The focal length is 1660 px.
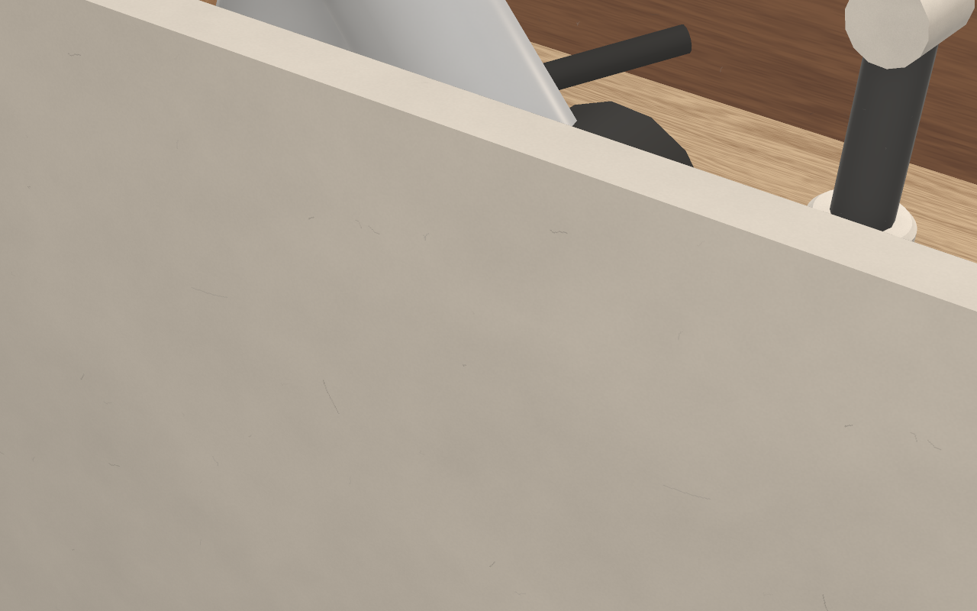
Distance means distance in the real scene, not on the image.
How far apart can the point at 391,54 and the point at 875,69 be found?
0.520m

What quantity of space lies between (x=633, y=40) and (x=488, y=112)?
77.3 cm

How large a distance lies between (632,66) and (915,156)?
0.456 m

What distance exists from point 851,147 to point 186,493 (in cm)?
59.9

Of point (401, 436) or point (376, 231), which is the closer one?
point (376, 231)

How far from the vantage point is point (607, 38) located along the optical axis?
5.450 feet

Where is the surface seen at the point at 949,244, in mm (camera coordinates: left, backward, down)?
(-316, -1140, -42)

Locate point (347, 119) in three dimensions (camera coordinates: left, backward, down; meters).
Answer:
(0.039, -0.464, -0.052)

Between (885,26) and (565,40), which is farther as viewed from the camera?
(565,40)

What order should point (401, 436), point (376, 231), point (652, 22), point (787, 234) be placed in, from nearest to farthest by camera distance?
point (787, 234) → point (376, 231) → point (401, 436) → point (652, 22)

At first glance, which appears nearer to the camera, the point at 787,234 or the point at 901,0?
the point at 787,234

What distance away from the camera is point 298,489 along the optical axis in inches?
22.02

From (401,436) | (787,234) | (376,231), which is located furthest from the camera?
(401,436)

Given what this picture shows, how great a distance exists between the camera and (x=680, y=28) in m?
1.213

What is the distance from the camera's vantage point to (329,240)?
0.492 metres

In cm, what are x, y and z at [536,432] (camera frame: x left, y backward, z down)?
(-1.4, -48.8, 3.7)

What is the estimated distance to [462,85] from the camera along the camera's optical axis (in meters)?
0.568

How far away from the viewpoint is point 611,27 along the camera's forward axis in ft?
5.422

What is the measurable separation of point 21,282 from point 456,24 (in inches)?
6.93

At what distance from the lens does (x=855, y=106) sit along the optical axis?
1047 millimetres

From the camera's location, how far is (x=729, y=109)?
50.12 inches

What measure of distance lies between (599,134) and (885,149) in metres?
0.518

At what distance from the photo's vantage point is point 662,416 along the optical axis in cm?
46.0
